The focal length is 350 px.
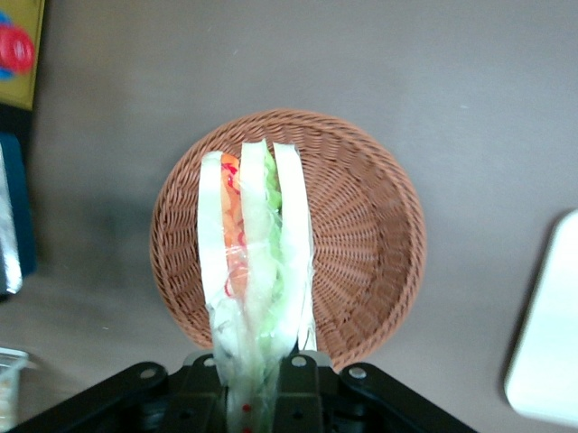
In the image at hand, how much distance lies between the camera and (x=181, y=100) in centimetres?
40.4

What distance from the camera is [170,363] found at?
454mm

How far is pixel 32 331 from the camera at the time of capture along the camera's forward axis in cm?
45.2

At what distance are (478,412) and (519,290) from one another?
0.555 ft

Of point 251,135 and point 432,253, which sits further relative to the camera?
point 432,253

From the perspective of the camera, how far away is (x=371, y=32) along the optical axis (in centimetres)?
38.7

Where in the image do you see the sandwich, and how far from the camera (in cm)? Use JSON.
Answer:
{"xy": [255, 262], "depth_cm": 13.1}

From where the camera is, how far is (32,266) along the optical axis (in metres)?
0.393

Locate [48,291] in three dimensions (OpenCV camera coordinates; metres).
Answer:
(-0.310, 0.090, 0.443)

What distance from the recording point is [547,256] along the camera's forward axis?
1.363 ft

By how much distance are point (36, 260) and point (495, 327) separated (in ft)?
1.903

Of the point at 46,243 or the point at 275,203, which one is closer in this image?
the point at 275,203

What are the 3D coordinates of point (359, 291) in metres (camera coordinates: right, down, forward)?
(0.082, 0.084, 0.418)

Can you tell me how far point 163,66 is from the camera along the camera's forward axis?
1.307 ft

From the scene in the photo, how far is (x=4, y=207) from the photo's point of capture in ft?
1.053

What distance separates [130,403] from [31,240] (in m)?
0.392

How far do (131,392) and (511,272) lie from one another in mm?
451

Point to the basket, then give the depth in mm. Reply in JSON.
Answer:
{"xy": [360, 244], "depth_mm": 410}

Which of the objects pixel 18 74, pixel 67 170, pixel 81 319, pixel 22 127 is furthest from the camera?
pixel 81 319
